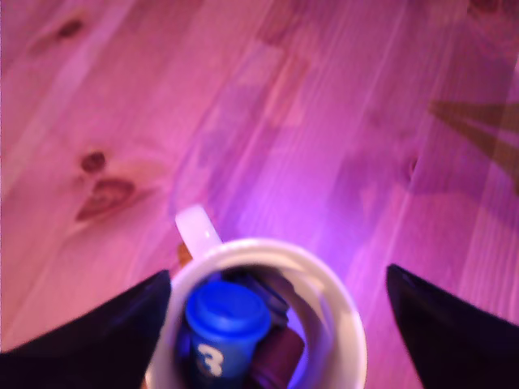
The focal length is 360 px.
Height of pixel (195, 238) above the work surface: 69 mm
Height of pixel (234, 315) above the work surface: 69 mm
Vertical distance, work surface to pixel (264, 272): 32 mm
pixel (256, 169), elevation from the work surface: 0 mm
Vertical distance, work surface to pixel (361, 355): 78 mm
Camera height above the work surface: 225 mm
